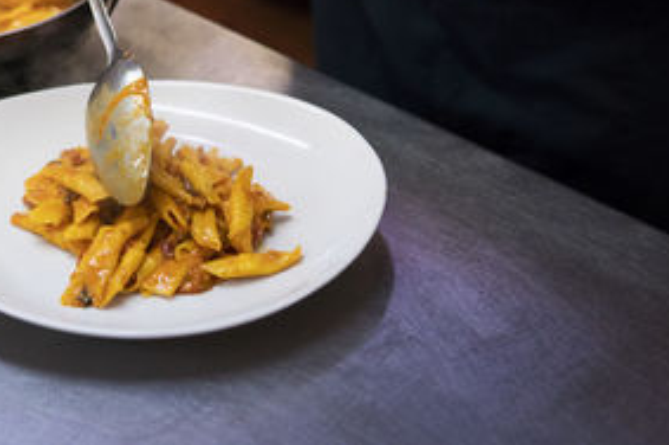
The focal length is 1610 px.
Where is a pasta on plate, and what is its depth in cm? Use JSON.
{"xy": [159, 228], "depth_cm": 96.0}
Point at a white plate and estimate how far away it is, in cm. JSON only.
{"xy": [46, 124], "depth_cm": 104.9}
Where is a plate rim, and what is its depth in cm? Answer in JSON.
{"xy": [128, 330], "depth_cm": 85.8}
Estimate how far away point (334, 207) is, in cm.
95.7
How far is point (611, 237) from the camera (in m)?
0.97
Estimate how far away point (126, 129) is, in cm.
95.8
